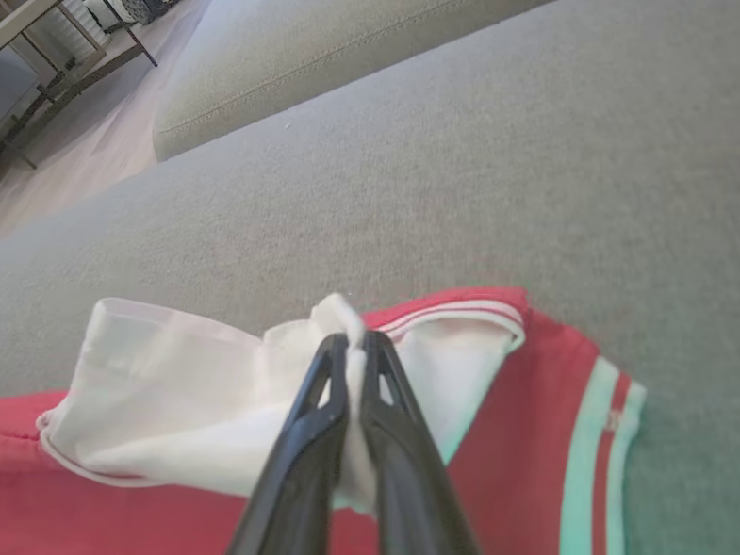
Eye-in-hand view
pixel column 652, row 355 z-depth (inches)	6
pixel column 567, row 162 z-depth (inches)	8
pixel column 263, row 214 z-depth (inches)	11
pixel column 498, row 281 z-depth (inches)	7
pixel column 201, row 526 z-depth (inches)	6
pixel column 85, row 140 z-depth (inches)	77
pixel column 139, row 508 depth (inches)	7
